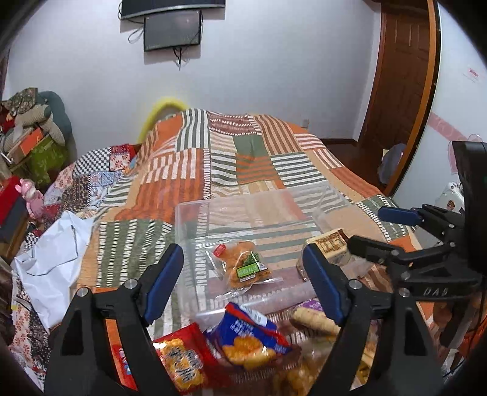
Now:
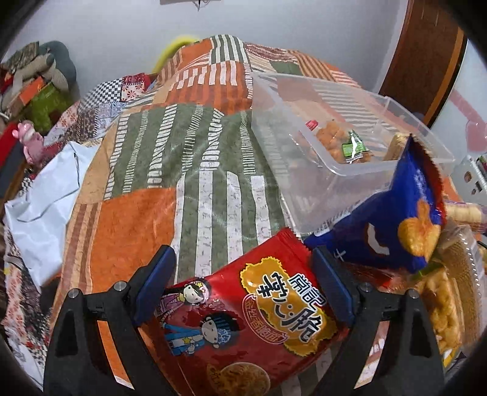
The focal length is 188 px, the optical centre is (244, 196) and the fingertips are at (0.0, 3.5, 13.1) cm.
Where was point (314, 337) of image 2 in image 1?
[189, 381]
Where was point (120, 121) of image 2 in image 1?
[100, 227]
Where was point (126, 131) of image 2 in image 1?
[105, 236]
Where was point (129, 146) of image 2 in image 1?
[108, 251]
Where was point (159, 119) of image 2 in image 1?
[125, 233]
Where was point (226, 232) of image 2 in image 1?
[163, 319]
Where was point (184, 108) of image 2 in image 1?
[141, 224]
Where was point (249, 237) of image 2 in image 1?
[176, 324]
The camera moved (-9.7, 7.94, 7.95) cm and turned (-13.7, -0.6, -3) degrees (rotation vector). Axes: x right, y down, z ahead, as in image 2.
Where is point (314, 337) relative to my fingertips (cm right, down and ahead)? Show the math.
Match in image 1: (189, 381)
Lens distortion: too large to triangulate
Depth by eye ≈ 6.9 cm
Right of the camera ≈ 3.5 cm
Down from the camera ≈ 7.1 cm
From the fingertips = (right, down, depth) - fingertips = (3.5, 7.1, 6.9) - (0.0, 3.5, 13.1) = (3.5, 3.6, -6.2) cm
Between the fingers? no
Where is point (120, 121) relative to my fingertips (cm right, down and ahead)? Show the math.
Match in image 1: (100, 227)
Lens distortion: too large to triangulate
Depth by eye ≈ 19.8 cm
Right of the camera ≈ -16.8 cm
Down from the camera ≈ -10.2 cm
From the fingertips = (right, down, depth) - fingertips = (-16.8, -10.2, 19.8) - (0.0, 3.5, 13.1) = (-16.8, -13.7, 6.7) cm
Between the fingers? no
